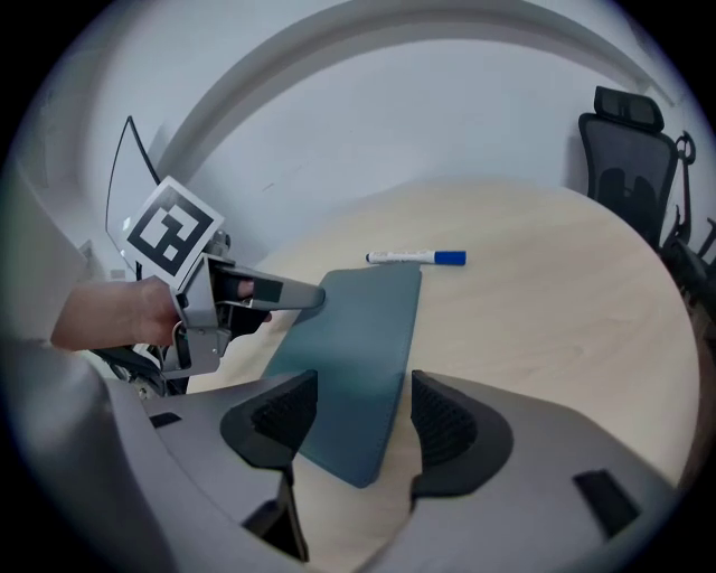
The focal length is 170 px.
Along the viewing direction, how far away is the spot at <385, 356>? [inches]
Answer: About 5.5 inches from the camera.
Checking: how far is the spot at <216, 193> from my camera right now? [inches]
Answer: Looks like 30.2 inches.
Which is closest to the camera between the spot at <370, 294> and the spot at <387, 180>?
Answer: That would be the spot at <370, 294>.
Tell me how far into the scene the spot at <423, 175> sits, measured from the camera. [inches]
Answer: Its depth is about 26.7 inches.
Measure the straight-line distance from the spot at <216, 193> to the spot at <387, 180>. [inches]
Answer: The distance is about 39.4 inches.
